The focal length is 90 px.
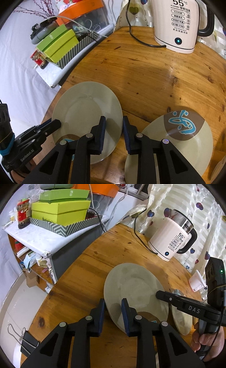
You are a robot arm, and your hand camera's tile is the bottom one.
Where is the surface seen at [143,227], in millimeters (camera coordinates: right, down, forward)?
(184, -310, 430)

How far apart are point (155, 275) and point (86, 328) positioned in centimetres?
24.0

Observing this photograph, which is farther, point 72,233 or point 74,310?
point 72,233

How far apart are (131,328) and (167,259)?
15.41 inches

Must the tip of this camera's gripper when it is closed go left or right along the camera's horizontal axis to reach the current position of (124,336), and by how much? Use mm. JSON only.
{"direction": "right", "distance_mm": 20}

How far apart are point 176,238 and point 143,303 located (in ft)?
1.01

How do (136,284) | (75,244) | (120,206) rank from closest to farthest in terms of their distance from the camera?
(136,284) < (75,244) < (120,206)

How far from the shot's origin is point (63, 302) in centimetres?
11.8

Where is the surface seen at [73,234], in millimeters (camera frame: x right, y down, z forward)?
(-122, -141, 230)

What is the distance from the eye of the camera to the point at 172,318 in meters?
0.17

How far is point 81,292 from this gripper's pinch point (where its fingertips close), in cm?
5.3

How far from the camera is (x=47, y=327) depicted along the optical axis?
86mm

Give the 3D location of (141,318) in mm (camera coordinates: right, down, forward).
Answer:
(28, 38, 74)

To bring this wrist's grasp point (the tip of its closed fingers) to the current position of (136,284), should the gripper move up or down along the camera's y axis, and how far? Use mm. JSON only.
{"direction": "up", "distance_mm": 23}

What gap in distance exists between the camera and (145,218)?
0.39m

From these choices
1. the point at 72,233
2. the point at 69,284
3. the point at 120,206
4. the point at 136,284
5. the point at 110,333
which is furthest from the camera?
the point at 120,206

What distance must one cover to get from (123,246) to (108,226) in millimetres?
348

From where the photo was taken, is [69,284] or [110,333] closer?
[110,333]

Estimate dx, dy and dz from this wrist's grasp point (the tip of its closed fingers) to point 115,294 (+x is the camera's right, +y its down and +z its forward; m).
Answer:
(0.004, -0.010, 0.004)

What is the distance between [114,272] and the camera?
0.514 ft

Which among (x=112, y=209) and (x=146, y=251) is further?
(x=112, y=209)

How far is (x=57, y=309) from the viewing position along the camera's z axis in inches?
4.28

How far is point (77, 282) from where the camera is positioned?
0.482 ft

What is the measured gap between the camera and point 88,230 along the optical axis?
11.55 inches

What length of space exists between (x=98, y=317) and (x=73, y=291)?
0.08m

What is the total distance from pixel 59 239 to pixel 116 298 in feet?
0.73

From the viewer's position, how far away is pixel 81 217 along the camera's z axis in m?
0.25
